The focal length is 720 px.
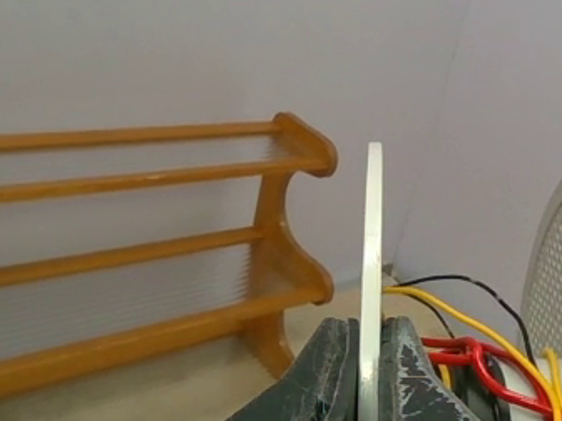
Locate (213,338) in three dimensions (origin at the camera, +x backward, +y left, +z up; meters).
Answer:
(-0.920, 0.080, -0.159)

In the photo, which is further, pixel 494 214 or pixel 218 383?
pixel 494 214

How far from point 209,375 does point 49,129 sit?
32.9 centimetres

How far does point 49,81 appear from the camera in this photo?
2.328ft

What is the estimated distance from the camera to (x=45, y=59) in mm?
698

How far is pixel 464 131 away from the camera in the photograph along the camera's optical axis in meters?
1.012

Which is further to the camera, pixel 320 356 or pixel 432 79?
pixel 432 79

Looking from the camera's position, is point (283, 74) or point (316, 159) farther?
point (283, 74)

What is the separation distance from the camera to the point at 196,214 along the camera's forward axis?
2.870ft

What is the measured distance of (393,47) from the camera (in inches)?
36.58

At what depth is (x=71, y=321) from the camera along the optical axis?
2.662 feet

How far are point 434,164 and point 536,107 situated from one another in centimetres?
20.4

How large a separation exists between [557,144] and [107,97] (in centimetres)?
54.0

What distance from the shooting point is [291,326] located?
97.4 centimetres

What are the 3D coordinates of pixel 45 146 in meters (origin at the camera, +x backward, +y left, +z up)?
(-0.671, 0.200, 0.056)

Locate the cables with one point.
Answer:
(477,356)

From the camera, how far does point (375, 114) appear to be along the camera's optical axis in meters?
0.972

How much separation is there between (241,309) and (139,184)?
16.6 centimetres
